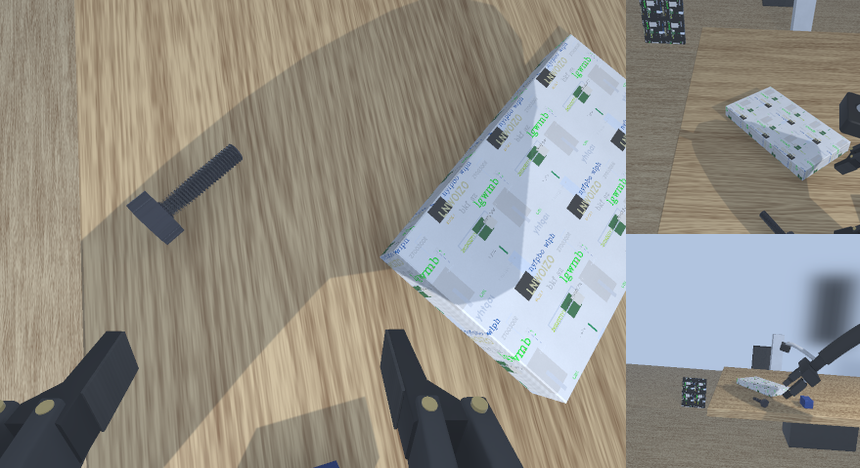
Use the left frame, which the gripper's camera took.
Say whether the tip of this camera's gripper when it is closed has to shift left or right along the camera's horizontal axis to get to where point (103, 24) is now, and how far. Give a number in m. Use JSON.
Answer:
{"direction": "left", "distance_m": 0.114}

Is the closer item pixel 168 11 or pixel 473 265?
pixel 473 265

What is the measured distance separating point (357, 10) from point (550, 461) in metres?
0.326

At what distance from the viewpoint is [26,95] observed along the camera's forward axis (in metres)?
1.048

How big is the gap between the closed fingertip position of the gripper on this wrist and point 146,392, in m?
0.081

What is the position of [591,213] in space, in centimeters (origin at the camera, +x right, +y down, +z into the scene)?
(17.5, -1.3, 20.6)

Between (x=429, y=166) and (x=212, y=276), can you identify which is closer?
(x=212, y=276)

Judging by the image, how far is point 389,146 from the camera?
0.736ft

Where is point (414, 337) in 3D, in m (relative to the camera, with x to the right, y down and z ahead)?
(0.061, 0.063, 0.197)

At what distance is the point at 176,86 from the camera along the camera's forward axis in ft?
0.694

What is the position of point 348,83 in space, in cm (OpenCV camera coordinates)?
(2.5, -10.7, 23.1)

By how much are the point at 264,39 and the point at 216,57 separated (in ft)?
0.121

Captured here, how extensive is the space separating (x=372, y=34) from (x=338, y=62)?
1.55 inches

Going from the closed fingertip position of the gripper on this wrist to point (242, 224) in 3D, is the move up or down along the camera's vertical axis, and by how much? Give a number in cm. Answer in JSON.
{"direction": "up", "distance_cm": 5.3}

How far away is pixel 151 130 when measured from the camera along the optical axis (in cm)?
20.2

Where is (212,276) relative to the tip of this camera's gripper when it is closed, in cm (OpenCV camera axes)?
(-3.5, -2.3, 5.4)

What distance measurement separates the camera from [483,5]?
268 millimetres

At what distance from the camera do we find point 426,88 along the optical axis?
0.789 ft

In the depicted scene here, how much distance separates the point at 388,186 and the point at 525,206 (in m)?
0.083

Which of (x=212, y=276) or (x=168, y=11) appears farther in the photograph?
(x=168, y=11)

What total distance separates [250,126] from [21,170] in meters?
1.155

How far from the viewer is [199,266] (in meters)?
0.188

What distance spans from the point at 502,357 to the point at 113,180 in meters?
0.249

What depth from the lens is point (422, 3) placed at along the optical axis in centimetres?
25.9

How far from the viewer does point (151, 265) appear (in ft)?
0.605
